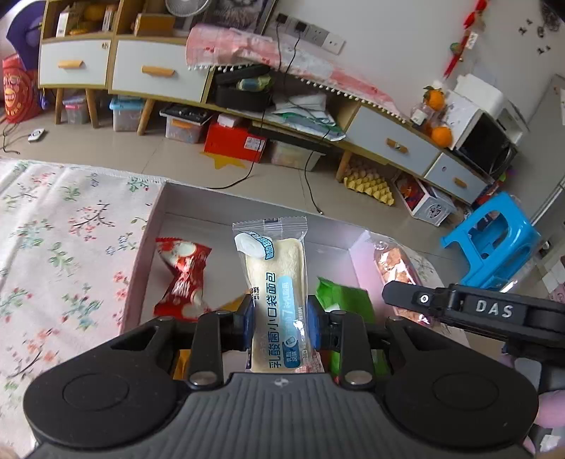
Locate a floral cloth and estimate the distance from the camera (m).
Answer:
(60, 247), 0.188 m

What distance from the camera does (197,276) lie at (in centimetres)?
20.1

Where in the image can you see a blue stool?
(491, 247)

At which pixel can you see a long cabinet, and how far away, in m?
(159, 74), 0.686 m

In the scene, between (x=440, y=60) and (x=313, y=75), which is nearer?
(x=313, y=75)

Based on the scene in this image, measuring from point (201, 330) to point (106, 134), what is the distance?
42.74 inches

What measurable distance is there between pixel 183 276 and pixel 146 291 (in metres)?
0.042

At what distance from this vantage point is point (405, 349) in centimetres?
6.8

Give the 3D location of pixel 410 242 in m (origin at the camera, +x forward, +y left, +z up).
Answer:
(1.078, -0.586, -0.008)

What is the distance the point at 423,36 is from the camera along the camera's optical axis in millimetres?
807

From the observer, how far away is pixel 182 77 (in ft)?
2.358

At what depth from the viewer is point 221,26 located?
0.751 m

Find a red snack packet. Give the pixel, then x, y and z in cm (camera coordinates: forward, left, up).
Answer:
(182, 279), at (19.2, 7.5, -3.0)

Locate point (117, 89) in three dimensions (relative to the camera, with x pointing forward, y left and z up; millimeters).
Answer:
(698, 588, 544)

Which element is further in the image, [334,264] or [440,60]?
[440,60]

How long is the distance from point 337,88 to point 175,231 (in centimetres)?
81.5

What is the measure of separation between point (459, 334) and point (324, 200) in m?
0.769

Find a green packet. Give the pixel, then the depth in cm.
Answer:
[344,300], 22.8 cm

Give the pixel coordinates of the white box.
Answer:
(247, 208)

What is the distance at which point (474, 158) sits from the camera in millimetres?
979

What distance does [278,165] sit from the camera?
41.30 inches

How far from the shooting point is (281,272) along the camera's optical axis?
0.150 m

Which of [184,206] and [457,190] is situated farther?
[457,190]
